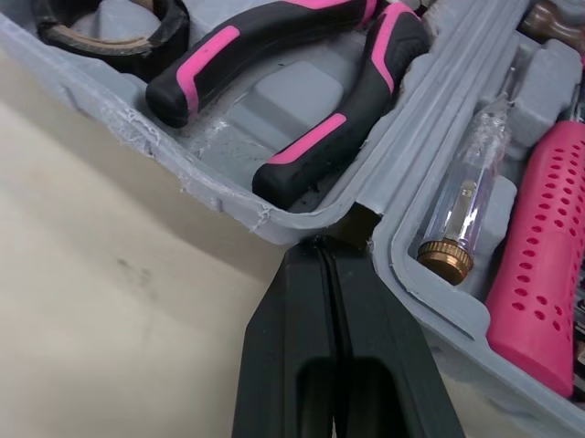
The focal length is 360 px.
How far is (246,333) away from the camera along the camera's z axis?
0.219ft

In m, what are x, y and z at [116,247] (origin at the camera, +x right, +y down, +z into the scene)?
(-0.047, 0.008, 0.097)

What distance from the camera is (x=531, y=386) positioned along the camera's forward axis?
7.6 cm

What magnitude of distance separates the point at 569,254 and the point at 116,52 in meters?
0.134

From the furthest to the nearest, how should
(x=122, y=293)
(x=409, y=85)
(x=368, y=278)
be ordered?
1. (x=409, y=85)
2. (x=122, y=293)
3. (x=368, y=278)

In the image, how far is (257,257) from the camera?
0.325 ft

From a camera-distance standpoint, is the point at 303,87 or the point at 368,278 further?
the point at 303,87

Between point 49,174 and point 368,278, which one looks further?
point 49,174

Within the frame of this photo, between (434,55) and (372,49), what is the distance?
28mm

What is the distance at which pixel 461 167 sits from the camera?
0.342 feet

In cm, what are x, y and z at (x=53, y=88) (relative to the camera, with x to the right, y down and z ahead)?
(-5.8, -3.2, 8.8)

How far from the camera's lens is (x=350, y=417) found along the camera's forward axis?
0.061 metres

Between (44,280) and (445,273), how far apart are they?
99 millimetres

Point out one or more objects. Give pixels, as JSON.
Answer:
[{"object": "clear tester screwdriver", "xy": [461, 202]}]

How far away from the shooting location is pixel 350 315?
6.1cm

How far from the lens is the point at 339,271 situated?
72 mm

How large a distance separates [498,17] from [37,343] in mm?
199

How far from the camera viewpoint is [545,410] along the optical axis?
7.5 cm
